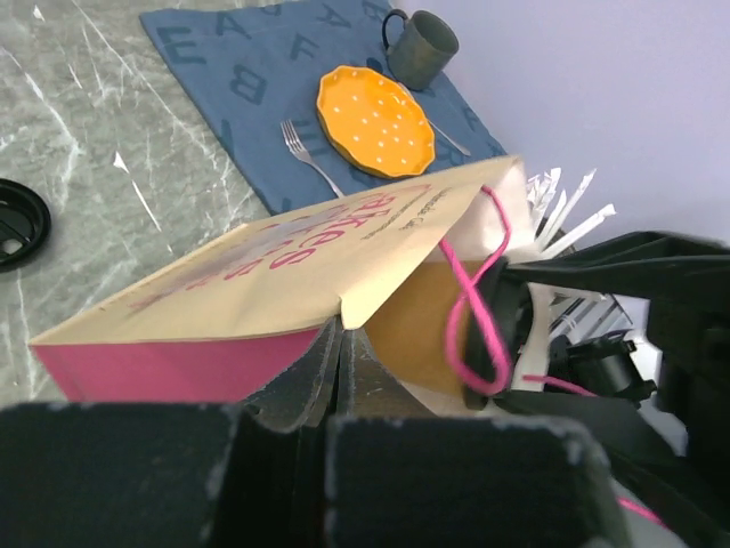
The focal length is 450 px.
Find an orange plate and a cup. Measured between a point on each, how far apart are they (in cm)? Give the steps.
Orange plate: at (376, 126), depth ≈ 65.9 cm
Cup: at (427, 45), depth ≈ 67.9 cm
Difference across the image ≈ 15.3 cm
Depth difference = 67.9 - 65.9 = 2.0 cm
Distance = √(difference across the image² + depth difference²) = √(15.3² + 2.0²) = 15.4 cm
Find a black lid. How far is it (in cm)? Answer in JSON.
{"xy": [24, 211], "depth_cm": 38.5}
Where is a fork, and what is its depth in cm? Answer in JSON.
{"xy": [292, 139], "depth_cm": 57.2}
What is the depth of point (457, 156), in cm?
74.2
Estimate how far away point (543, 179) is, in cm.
44.3
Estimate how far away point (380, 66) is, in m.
0.73
